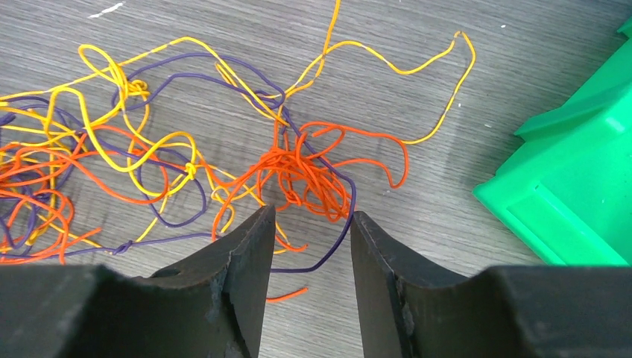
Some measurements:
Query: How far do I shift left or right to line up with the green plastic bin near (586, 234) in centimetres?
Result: right 13.1 cm
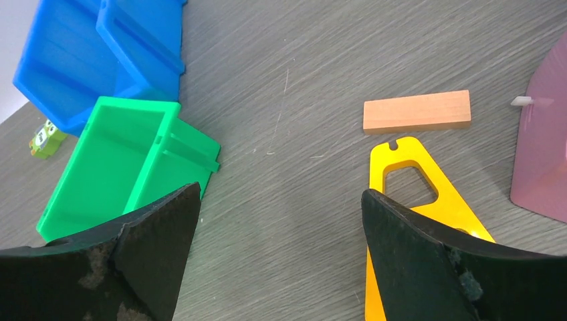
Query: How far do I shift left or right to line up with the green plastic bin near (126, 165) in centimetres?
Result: left 17.5 cm
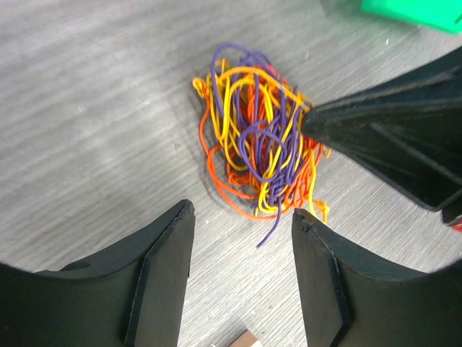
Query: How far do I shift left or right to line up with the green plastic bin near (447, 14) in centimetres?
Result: right 16.6 cm
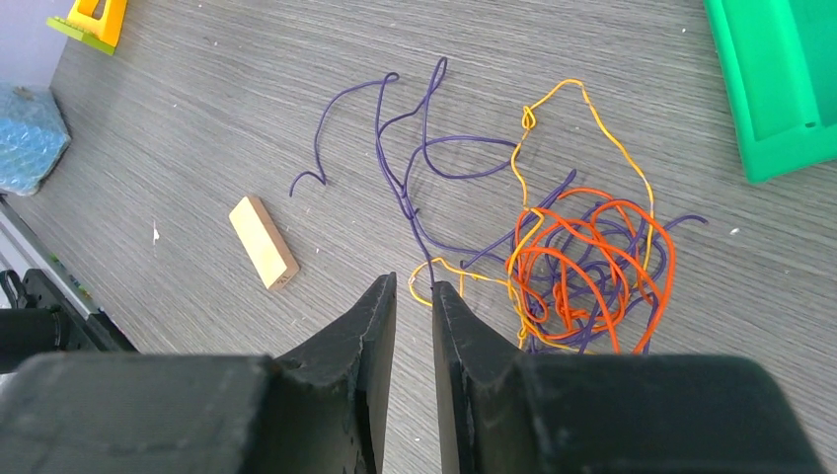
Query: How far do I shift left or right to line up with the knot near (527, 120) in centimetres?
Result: right 6.6 cm
